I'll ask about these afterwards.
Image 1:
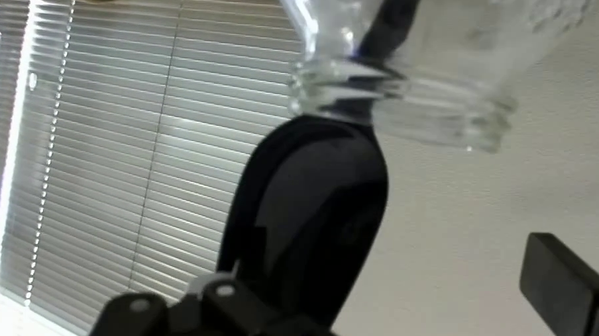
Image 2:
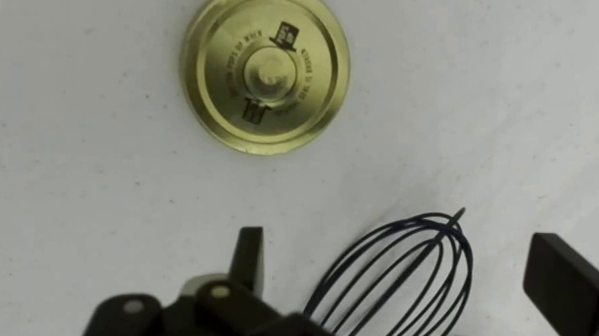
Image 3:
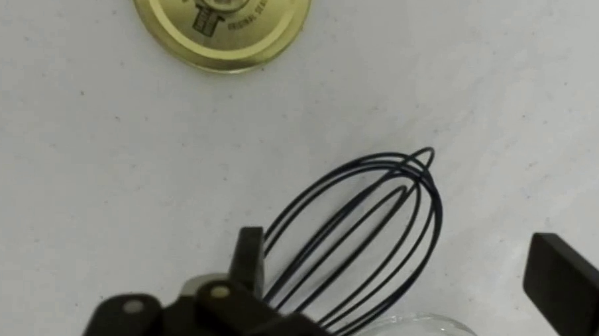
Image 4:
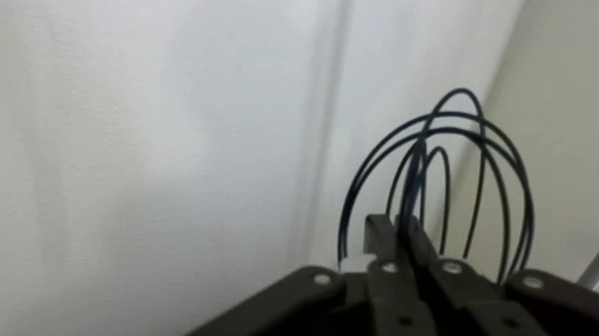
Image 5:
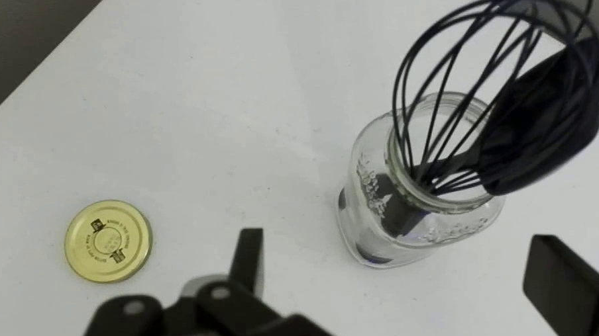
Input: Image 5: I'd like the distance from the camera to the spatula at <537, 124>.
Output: Approx. 214 millimetres.
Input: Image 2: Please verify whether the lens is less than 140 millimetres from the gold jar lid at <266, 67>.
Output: Nope.
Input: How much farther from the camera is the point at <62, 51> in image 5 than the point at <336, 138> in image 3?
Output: 231 millimetres.
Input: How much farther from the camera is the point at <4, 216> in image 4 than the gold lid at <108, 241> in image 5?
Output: 96 millimetres.
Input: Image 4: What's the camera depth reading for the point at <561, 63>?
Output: Approx. 704 millimetres.
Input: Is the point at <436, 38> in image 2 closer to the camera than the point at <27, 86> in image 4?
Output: Yep.
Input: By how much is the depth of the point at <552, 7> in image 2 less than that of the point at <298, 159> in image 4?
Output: 426 millimetres.
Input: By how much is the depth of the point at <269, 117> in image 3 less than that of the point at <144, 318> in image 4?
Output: 464 millimetres.
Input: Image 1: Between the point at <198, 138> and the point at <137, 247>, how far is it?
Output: Approx. 317 millimetres.
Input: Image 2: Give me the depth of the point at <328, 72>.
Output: Approx. 194 millimetres.
